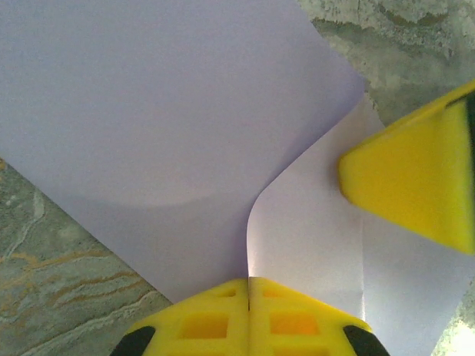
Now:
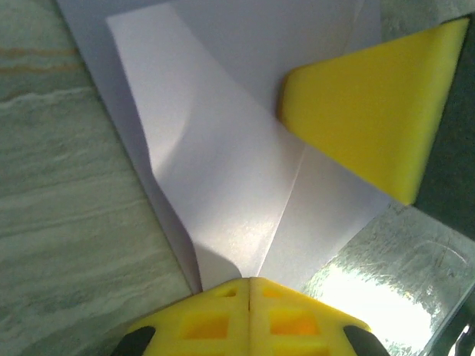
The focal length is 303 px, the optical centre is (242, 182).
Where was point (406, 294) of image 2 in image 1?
out of view
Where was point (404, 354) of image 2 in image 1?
out of view
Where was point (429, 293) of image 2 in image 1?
out of view
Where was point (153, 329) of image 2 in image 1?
on the gripper
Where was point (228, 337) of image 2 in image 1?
on the gripper
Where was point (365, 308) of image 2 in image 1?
out of view
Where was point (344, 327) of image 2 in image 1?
on the gripper
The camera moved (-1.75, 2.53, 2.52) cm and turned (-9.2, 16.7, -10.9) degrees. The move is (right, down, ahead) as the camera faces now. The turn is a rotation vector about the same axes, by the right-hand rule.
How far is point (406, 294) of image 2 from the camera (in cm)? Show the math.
Match in image 1: out of view, so can't triangulate
Depth ≈ 18.3 cm
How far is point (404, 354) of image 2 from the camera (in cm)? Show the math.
Match in image 1: out of view, so can't triangulate
Depth ≈ 20.9 cm
